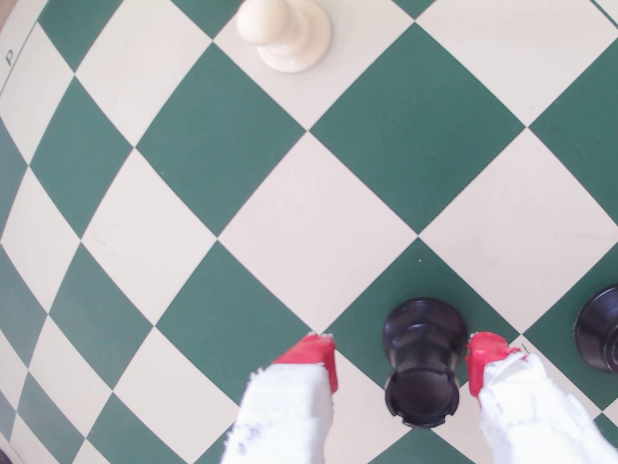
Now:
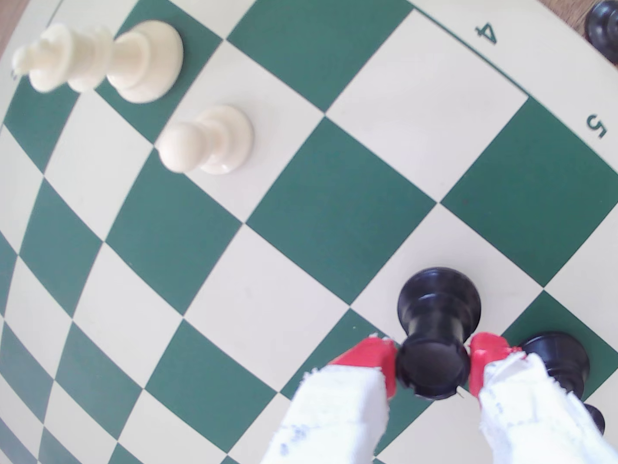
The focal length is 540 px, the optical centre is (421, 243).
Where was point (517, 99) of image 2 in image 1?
[610, 33]
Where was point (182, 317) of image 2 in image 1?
[216, 238]
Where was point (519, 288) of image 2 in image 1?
[600, 231]
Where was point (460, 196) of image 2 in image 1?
[549, 123]
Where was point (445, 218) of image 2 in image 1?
[532, 145]
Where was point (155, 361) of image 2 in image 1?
[174, 291]
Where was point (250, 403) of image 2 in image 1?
[279, 343]
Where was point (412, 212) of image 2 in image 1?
[498, 134]
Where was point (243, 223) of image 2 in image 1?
[307, 131]
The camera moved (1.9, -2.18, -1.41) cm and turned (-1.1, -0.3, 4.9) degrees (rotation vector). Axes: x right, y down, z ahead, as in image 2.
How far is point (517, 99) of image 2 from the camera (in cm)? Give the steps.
In image 1: (610, 33)
Lens distortion: too large to triangulate
Estimated depth ~ 13.0 cm
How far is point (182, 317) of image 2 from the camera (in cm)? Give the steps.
In image 1: (216, 238)
Lens distortion: too large to triangulate
Estimated depth ~ 14.7 cm
